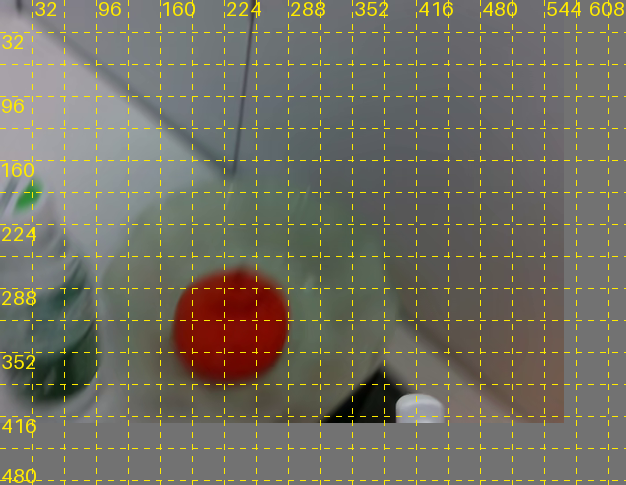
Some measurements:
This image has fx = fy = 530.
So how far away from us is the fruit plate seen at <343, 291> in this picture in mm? around 446 mm
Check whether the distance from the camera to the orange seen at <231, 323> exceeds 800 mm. no
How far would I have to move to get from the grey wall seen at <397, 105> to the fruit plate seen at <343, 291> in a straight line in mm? around 159 mm
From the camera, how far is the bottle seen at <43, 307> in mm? around 289 mm
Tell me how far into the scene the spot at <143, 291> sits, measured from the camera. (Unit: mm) around 410 mm
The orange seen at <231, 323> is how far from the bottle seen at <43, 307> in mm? around 131 mm
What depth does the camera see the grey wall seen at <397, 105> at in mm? around 383 mm
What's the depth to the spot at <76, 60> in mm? around 664 mm
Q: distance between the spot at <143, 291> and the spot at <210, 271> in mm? around 74 mm
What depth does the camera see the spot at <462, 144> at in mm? around 360 mm
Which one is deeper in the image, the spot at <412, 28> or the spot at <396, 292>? the spot at <396, 292>
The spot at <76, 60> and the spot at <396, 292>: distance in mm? around 482 mm
